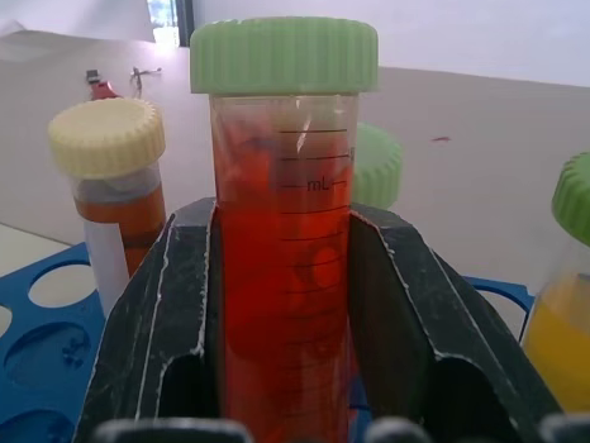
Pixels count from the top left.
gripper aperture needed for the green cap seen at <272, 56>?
about 0.5 inches
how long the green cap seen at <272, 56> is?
about 1.2 inches
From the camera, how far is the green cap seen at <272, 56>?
about 3.0 inches
